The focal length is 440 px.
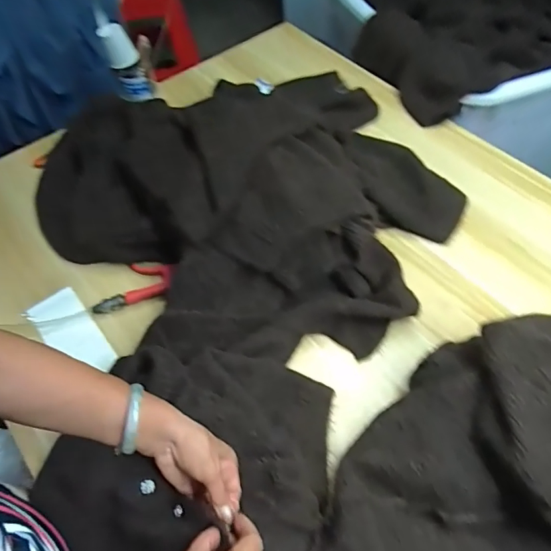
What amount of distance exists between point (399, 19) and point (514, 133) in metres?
0.390

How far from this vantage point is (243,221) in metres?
0.608

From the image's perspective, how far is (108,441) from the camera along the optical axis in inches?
17.73

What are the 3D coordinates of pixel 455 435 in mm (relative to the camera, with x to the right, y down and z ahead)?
(206, 182, 507)

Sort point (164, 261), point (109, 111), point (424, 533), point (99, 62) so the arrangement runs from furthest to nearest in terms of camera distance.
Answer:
point (99, 62) → point (109, 111) → point (164, 261) → point (424, 533)

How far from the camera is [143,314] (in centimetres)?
71.7

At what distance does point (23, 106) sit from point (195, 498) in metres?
0.991

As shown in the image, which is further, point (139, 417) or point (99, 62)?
point (99, 62)

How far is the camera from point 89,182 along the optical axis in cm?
78.2

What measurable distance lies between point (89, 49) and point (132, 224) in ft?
1.990

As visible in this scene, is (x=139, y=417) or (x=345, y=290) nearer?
(x=139, y=417)

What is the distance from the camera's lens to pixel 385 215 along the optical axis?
782 mm

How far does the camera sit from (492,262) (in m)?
0.775

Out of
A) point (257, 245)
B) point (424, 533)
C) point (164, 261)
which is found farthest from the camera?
point (164, 261)

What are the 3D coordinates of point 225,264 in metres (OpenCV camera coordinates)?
(-0.071, -0.016, 0.631)

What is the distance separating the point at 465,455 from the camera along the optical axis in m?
0.498

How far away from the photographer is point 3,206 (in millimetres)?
823

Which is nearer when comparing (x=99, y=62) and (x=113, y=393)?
(x=113, y=393)

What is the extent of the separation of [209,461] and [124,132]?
608mm

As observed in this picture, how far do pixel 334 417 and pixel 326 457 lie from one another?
0.055 metres

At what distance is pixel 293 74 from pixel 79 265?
0.667 meters

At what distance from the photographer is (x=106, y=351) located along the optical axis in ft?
2.247

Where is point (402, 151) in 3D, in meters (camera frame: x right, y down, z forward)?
(0.230, -0.225, 0.803)
